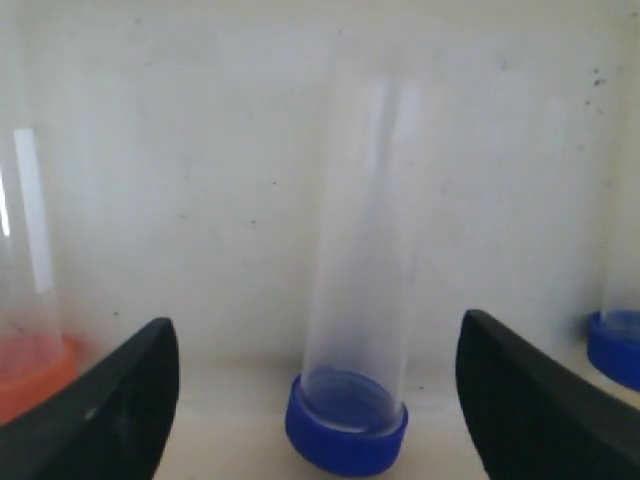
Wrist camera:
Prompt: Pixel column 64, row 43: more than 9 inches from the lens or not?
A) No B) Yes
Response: A

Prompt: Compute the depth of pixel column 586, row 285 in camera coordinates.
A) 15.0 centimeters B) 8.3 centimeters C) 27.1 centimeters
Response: A

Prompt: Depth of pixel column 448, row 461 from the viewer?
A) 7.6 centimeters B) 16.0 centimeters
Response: B

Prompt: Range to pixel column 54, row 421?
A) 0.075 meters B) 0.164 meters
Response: A

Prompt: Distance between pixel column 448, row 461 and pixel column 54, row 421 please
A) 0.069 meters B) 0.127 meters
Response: B

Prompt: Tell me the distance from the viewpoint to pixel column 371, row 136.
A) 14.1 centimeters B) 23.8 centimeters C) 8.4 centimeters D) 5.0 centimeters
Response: A

